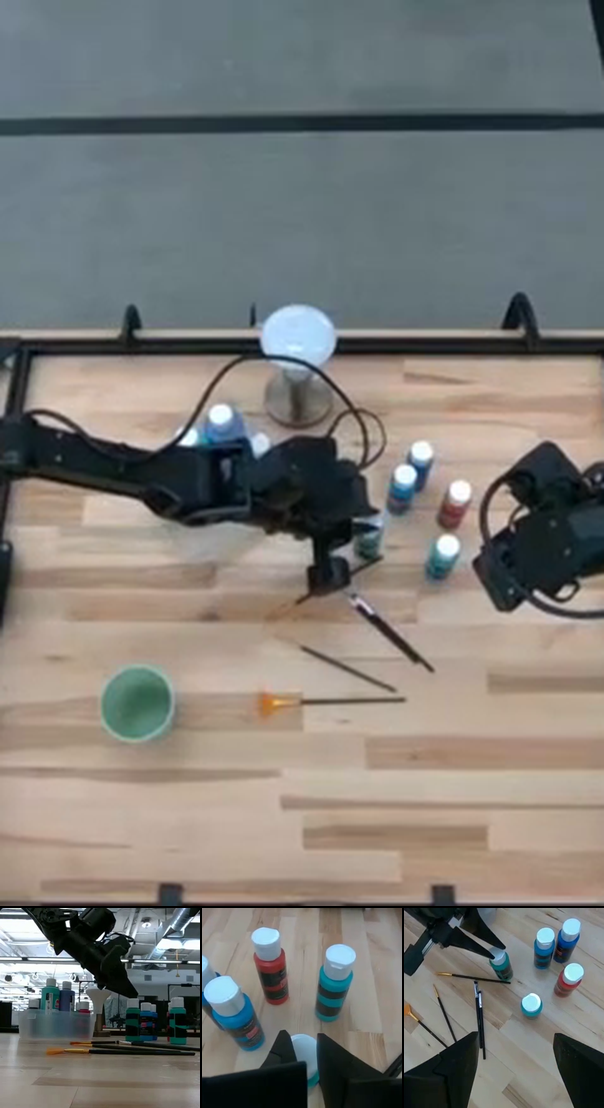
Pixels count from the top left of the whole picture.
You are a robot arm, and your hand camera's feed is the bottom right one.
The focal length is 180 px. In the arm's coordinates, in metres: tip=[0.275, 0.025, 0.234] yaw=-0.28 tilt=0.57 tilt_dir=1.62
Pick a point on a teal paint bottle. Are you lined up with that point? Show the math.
Teal paint bottle: at (501, 966)
Where the gripper would land: (531, 1040)
Error right in the picture ~ -0.043 m
Error up in the picture ~ 0.120 m
Picture right, in the arm's axes = (cos(yaw), sin(yaw)) = (cos(-0.28), sin(-0.28)) = (0.961, -0.276)
Picture up, in the arm's axes = (-sin(yaw), cos(yaw)) = (0.276, 0.961)
Move = error right * picture right + error up * picture up = -0.043 * (0.961, -0.276) + 0.120 * (0.276, 0.961) = (-0.008, 0.127) m
Goal = tip + move = (0.275, 0.025) + (-0.008, 0.127) = (0.267, 0.152) m
Distance to move = sqrt((-0.008)**2 + 0.127**2) = 0.127 m
Lined up (within 0.02 m)? 0.127 >= 0.02, so no
